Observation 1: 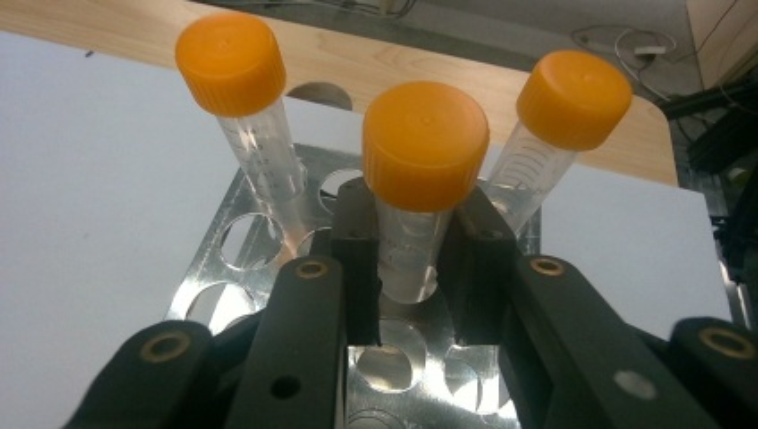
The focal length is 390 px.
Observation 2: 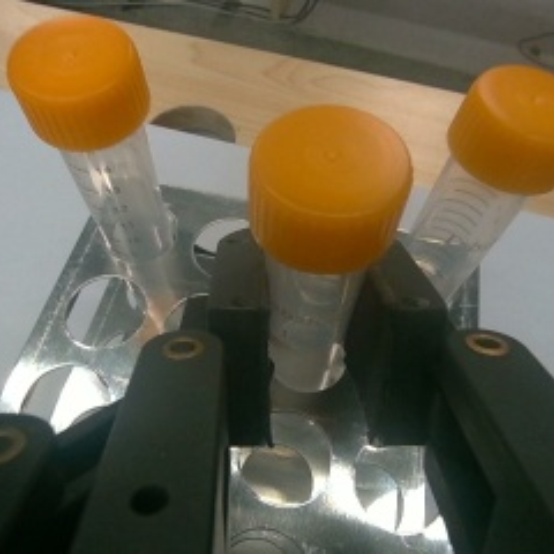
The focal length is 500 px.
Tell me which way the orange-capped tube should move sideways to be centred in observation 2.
left
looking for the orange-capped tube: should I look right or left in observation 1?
right
